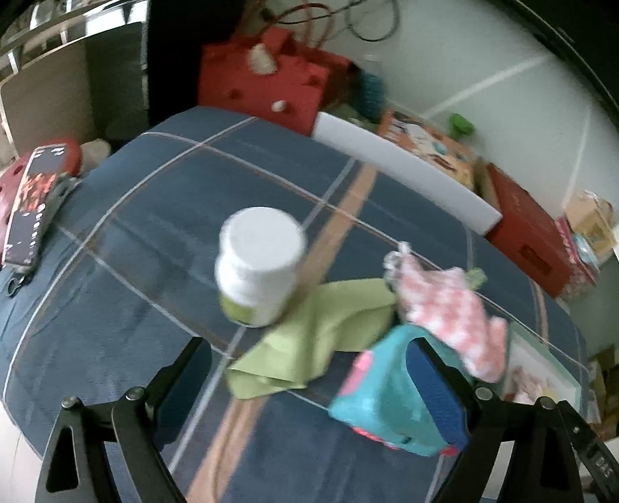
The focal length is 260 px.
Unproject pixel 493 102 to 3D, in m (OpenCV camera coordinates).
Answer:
(0.505, -0.423, 0.488)

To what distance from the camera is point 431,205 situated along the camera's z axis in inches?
16.18

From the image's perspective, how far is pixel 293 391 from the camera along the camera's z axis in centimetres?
19.4

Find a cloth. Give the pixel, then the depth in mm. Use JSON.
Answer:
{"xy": [313, 337], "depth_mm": 214}

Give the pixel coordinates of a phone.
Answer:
[32, 212]

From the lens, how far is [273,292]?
17.0 cm

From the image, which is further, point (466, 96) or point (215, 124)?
point (466, 96)

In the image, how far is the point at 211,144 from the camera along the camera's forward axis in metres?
0.35

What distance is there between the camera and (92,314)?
17.5 centimetres

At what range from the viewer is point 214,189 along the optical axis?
0.29 metres

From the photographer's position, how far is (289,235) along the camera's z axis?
0.534 feet

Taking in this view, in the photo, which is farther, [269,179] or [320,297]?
[269,179]

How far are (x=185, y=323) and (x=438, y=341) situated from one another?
0.680 ft

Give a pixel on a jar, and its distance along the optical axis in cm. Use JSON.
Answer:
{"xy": [261, 267], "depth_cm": 14.5}

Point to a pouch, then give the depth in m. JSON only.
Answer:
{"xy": [385, 405], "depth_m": 0.128}

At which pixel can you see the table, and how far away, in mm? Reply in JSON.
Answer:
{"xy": [149, 216], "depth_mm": 249}

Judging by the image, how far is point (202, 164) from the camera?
0.32 metres

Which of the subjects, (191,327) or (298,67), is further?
(298,67)

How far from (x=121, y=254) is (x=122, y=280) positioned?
0.104 ft

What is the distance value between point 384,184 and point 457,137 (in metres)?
0.40

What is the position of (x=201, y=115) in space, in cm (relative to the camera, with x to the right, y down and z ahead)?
(-19.8, -25.7, 40.4)

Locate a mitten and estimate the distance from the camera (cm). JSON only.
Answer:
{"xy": [446, 313], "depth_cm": 15.9}

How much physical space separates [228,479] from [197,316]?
147 mm
